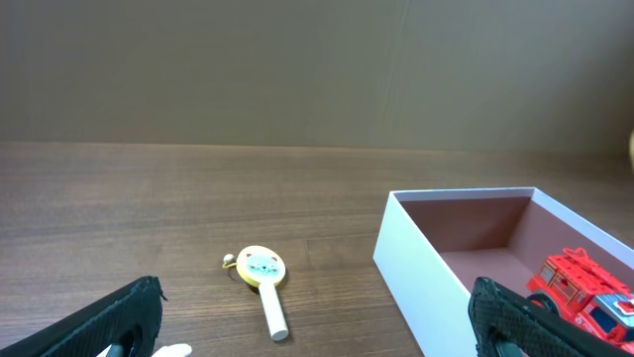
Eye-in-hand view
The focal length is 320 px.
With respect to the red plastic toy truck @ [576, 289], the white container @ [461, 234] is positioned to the left in the frame.
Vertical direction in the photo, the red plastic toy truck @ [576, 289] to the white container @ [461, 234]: up.
